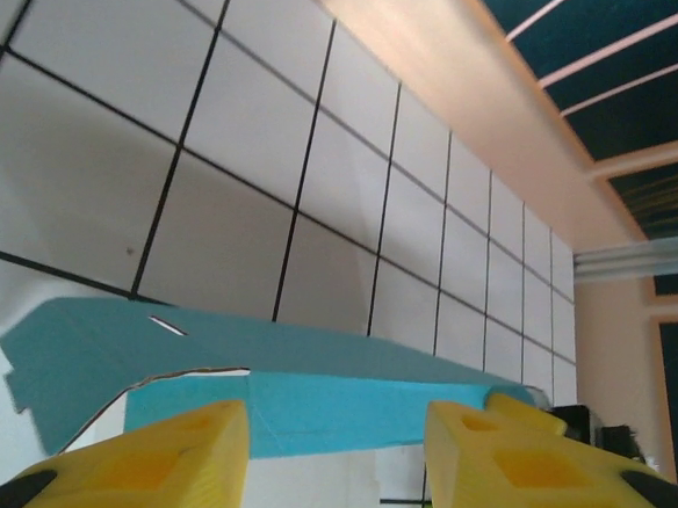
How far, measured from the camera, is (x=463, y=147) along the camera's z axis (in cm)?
56.6

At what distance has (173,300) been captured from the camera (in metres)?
0.271

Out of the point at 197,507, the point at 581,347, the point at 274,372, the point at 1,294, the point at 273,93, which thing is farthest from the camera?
the point at 581,347

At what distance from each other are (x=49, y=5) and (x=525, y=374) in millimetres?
606

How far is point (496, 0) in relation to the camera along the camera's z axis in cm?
38.4

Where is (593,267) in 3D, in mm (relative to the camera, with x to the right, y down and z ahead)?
(435, 23, 790)

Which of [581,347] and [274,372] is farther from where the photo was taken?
[581,347]

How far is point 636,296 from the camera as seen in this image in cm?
74.7

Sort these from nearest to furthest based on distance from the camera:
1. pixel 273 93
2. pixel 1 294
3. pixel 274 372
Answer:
pixel 274 372 → pixel 1 294 → pixel 273 93

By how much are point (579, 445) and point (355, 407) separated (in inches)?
4.03

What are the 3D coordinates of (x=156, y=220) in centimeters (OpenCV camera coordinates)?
(-10.9, -2.0, 27.1)

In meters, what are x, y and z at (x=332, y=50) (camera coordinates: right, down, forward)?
(-0.006, -0.184, 0.412)

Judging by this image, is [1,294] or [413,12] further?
[413,12]

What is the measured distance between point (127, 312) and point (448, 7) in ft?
1.186

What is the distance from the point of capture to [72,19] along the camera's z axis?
25.2 centimetres

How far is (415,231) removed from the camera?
1.520 feet

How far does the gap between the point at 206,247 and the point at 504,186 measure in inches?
18.58

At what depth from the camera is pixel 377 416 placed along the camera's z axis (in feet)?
0.565

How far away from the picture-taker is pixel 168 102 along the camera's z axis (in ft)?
0.945

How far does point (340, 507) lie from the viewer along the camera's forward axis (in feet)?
1.114

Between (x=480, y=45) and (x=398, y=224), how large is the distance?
18.2 cm

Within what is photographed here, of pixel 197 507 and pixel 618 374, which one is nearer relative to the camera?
pixel 197 507

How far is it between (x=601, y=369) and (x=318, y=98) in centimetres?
64.3
